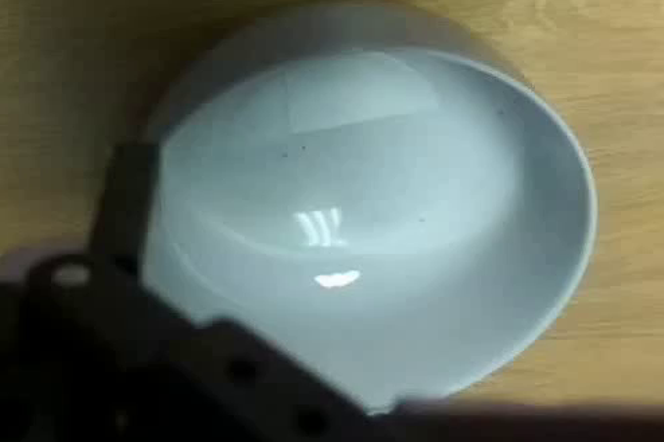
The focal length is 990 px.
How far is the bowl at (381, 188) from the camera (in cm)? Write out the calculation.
Actual size ≈ 17.4 cm
Opposite edges: (169, 93), (570, 297)
Apparent size = √((570 − 169)² + (297 − 93)²) = 450 px
Distance = focal length × actual size / apparent size = 990 × 17.4 / 450 = 38.3 cm
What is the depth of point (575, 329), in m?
0.48
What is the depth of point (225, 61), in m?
0.36
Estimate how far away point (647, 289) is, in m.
0.47
